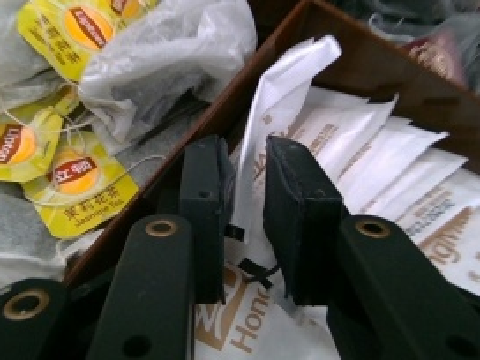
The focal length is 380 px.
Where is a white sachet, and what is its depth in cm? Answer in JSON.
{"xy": [247, 329], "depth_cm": 10.3}
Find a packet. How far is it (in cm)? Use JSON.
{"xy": [78, 196], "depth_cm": 10.9}
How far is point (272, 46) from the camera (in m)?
0.102
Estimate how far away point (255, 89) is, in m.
0.106
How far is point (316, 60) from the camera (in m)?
0.093
